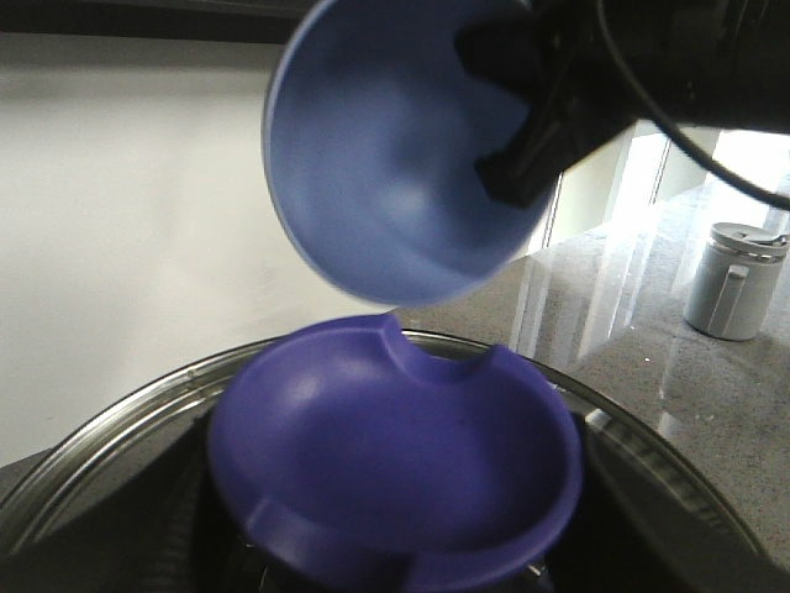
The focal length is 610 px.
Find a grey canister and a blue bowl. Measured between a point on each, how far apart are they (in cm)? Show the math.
Grey canister: at (742, 262), depth ≈ 69.1 cm
Blue bowl: at (385, 466), depth ≈ 10.3 cm
Difference across the image ≈ 39.5 cm
Depth difference = 69.1 - 10.3 = 58.8 cm
Total distance = √(difference across the image² + depth difference²) = √(39.5² + 58.8²) = 70.8 cm
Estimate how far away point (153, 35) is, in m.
0.339
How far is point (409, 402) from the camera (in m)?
0.112
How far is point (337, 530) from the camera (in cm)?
8.5
